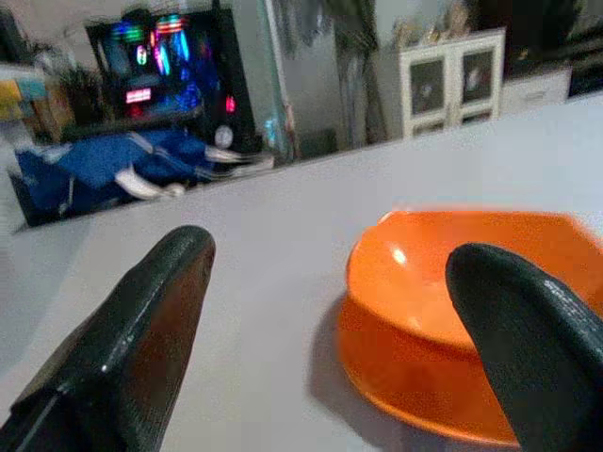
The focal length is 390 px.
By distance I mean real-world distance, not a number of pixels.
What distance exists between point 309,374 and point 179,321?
20.7 cm

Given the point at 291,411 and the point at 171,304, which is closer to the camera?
the point at 171,304

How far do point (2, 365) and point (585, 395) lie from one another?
0.415 m

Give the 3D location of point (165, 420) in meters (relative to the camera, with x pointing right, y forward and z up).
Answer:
(-0.027, 0.074, -0.038)

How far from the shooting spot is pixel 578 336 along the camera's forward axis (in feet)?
0.203

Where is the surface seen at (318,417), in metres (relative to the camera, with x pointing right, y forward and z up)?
(0.008, 0.231, -0.116)

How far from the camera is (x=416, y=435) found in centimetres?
20.9

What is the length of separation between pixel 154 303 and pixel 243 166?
852 millimetres

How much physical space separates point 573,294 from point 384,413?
0.182 meters

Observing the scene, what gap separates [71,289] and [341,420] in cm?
36.5

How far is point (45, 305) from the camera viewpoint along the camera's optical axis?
413 mm

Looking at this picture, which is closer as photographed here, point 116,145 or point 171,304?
point 171,304

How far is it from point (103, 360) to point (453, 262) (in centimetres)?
8.1

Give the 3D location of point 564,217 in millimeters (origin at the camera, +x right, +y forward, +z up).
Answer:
(197, 292, 5)

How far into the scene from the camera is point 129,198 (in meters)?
0.810

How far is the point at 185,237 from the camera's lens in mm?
89

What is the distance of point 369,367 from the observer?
0.238 metres

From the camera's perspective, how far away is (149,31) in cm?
109.6

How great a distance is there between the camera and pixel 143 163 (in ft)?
2.726

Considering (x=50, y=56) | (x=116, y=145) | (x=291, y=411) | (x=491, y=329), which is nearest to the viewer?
(x=491, y=329)

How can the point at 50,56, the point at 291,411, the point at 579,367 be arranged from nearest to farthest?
the point at 579,367 < the point at 291,411 < the point at 50,56

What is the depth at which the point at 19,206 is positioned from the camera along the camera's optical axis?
77.9cm

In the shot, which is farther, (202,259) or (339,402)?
(339,402)
